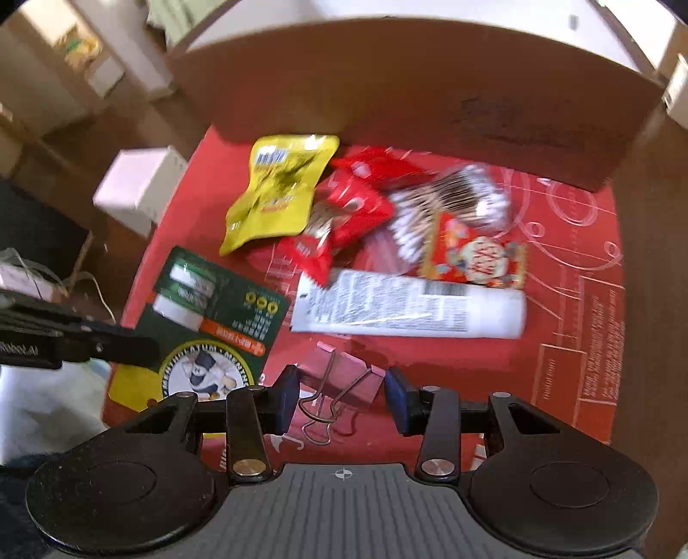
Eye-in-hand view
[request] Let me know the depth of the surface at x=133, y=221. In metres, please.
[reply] 0.933 metres
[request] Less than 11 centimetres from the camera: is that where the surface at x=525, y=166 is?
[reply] No
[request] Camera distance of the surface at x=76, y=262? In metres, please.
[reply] 1.032 metres
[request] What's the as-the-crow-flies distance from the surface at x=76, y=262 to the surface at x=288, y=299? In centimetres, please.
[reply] 138.9 centimetres
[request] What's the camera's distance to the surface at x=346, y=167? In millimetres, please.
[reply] 216 millimetres
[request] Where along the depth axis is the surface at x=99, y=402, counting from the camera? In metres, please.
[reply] 0.234 metres
